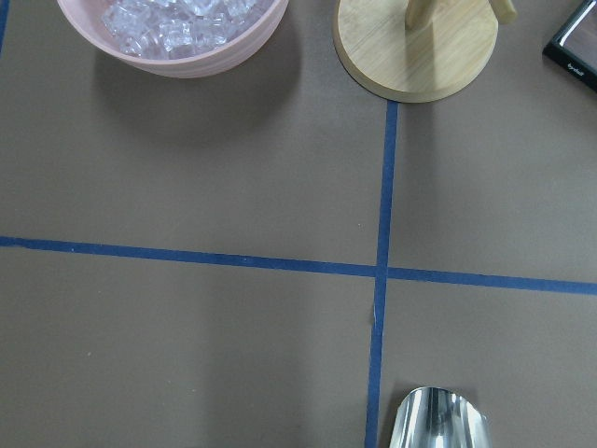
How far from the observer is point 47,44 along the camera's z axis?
43.3 centimetres

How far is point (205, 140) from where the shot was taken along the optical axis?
40.9 cm

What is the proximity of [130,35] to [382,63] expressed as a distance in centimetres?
22.1

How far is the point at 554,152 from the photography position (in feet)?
1.26

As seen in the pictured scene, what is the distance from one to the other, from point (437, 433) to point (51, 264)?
0.38 m

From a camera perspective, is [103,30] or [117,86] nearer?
[103,30]

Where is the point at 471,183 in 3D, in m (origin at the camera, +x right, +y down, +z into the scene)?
(0.154, -0.035, 0.387)

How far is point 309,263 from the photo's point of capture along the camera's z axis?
38.9cm

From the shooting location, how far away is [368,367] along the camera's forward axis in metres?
0.38

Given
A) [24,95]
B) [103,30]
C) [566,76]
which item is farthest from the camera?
[24,95]

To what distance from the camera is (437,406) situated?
0.36 m

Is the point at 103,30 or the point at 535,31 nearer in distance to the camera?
the point at 103,30

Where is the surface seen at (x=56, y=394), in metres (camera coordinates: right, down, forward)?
(-0.222, 0.157, 0.392)

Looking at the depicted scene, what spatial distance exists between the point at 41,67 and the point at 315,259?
0.33 m

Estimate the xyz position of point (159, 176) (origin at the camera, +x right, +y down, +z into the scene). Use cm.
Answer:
(-13.3, -4.3, 40.8)

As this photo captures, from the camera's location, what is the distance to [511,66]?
0.40m

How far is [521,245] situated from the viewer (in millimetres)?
378

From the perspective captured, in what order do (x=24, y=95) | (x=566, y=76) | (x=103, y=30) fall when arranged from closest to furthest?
(x=103, y=30) < (x=566, y=76) < (x=24, y=95)

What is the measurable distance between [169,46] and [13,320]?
0.953 ft

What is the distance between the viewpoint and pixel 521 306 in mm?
372

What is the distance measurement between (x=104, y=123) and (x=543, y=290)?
0.43 metres

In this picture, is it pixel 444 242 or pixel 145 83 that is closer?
pixel 444 242

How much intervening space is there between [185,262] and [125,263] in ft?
0.19
